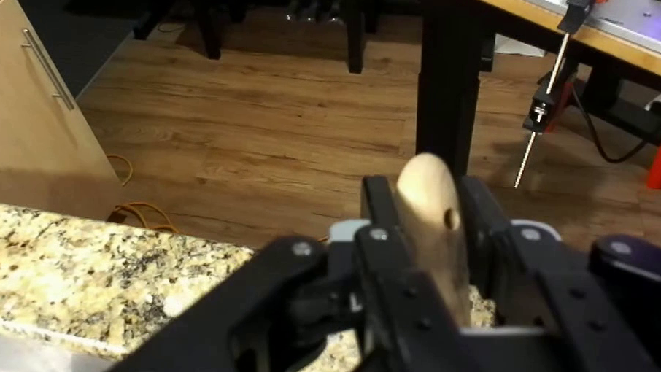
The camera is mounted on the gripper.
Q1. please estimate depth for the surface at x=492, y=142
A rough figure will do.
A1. 5 feet

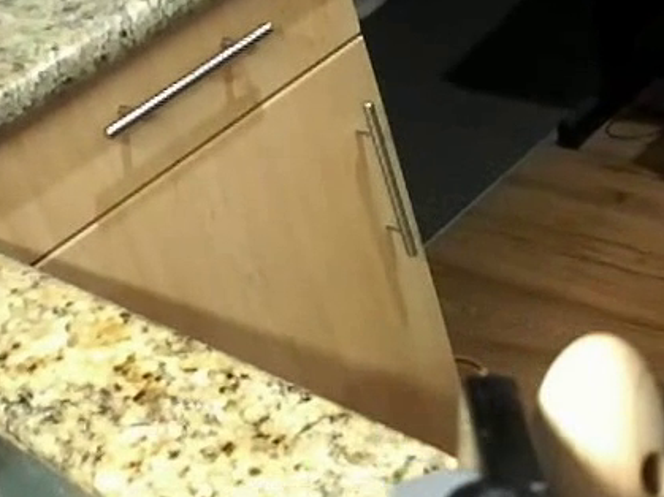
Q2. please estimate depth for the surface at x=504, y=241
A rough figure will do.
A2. 7 feet

